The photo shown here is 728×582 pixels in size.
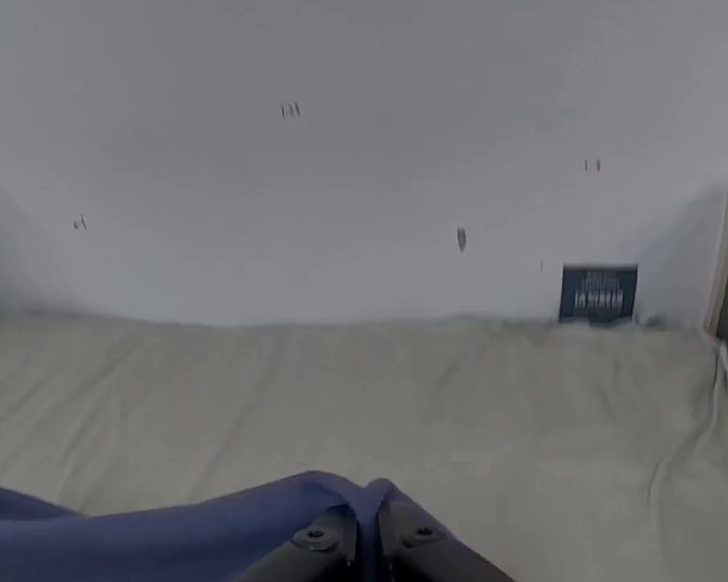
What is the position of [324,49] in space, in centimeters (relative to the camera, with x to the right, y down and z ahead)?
(-7.9, -48.3, 83.5)

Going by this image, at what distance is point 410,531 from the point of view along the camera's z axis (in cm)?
8.7

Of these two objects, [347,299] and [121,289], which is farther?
[121,289]

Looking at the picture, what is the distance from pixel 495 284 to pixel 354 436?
19.42 inches

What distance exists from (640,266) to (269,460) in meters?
0.853

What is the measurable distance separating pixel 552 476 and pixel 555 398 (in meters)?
0.175

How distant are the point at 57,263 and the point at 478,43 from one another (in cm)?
123.8

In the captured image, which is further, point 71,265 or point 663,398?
point 71,265

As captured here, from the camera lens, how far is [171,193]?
100.9 centimetres

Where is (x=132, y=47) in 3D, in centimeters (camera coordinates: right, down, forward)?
(-53.6, -56.8, 88.0)

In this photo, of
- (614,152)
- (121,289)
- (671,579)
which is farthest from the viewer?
(121,289)

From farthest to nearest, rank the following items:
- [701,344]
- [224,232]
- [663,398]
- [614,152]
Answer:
1. [224,232]
2. [614,152]
3. [701,344]
4. [663,398]

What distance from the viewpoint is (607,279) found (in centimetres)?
92.0

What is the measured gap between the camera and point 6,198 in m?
1.099

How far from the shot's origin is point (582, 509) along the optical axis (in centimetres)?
47.6

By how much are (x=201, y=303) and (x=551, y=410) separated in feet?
2.784

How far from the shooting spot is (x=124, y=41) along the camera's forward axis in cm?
87.6

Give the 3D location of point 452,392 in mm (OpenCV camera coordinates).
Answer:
(147, 167, 732)

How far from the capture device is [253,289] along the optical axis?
3.509 feet

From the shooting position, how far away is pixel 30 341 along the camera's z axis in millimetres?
1023

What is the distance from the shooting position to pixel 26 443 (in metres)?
0.647

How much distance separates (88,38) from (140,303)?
0.708 m
